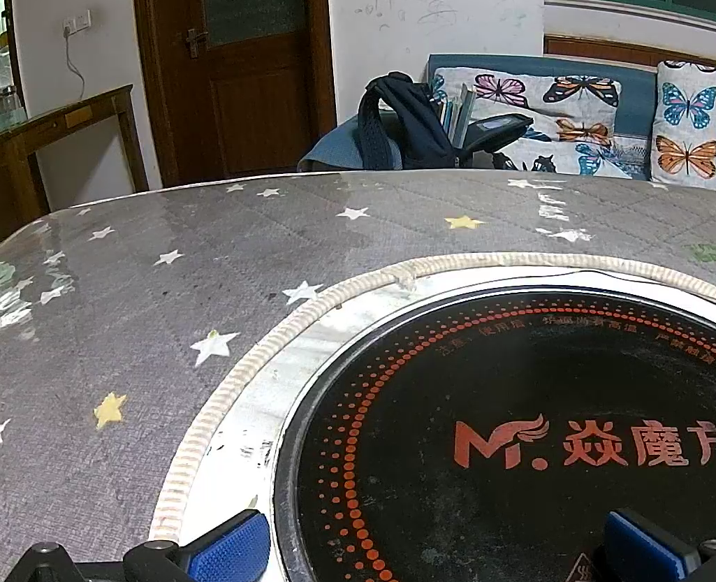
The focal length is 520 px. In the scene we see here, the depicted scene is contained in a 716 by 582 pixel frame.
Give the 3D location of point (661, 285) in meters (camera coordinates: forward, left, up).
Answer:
(0.253, -0.167, 0.009)

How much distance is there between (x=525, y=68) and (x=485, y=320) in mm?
1565

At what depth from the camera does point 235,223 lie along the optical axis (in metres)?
0.390

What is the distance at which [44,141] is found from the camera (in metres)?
1.567

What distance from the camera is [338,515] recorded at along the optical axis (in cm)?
15.3

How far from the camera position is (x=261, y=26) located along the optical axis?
2.032 meters

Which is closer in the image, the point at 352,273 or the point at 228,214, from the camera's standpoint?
the point at 352,273

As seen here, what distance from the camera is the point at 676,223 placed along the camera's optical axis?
12.90 inches

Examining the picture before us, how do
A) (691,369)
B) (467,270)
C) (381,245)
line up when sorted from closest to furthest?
(691,369), (467,270), (381,245)

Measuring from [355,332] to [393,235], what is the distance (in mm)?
109

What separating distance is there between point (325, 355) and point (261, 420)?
0.149 feet

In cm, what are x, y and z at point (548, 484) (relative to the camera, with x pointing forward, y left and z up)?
(15.2, -6.2, -6.2)

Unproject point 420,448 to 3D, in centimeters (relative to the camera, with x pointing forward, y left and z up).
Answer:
(17.4, -2.2, -5.5)

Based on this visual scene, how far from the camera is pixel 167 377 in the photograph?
0.225 metres

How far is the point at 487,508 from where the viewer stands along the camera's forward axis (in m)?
0.148

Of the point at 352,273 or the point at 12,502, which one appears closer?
the point at 12,502

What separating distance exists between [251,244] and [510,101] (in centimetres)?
139.1

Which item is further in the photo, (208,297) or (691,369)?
(208,297)

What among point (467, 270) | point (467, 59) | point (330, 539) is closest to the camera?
point (330, 539)

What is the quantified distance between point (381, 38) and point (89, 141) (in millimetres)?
1394

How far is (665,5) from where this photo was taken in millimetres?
1891

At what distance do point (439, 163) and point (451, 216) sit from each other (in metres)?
0.780

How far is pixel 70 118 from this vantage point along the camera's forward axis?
166.5 centimetres
